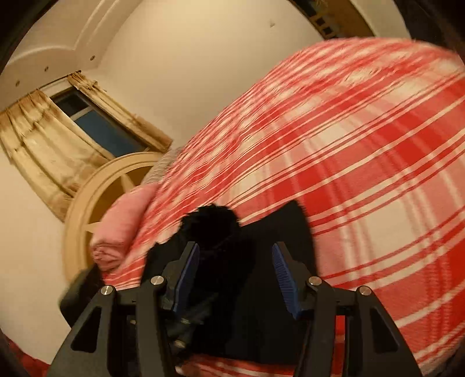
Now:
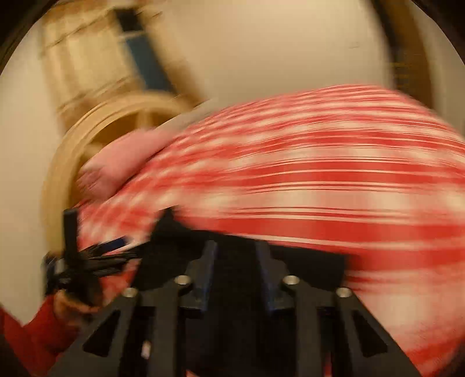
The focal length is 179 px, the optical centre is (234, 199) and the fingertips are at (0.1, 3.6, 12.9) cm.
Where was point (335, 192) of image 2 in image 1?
[284, 155]
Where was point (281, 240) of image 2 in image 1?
[248, 219]
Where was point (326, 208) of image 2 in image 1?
[278, 173]
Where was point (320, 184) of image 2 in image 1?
[271, 155]
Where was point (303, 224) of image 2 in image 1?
[261, 196]
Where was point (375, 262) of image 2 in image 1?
[331, 197]
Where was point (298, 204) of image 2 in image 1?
[256, 182]
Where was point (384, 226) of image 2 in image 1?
[331, 158]
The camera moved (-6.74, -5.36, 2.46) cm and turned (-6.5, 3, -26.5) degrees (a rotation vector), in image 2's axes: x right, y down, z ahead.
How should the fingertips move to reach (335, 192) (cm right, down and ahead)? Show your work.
Match in image 1: (284, 155)
Lens distortion: too large to triangulate
Depth ≈ 26.3 cm
Right of the camera ≈ 16.8 cm
Down from the camera ≈ -1.1 cm
From the fingertips = (right, down, depth) − fingertips = (16.8, -1.1, 26.3) − (0.1, 3.6, 12.9) = (16.7, -4.7, 13.4) cm
Would the fingertips close on that exact spot? no
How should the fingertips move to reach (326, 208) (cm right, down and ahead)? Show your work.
Match in image 1: (278, 173)
Lens distortion: too large to triangulate
Depth ≈ 24.6 cm
Right of the camera ≈ 14.0 cm
Down from the camera ≈ 1.4 cm
From the fingertips = (right, down, depth) − fingertips = (14.0, 1.4, 24.6) − (0.1, 3.6, 12.9) = (13.9, -2.2, 11.7) cm
Would the fingertips close on that exact spot? no
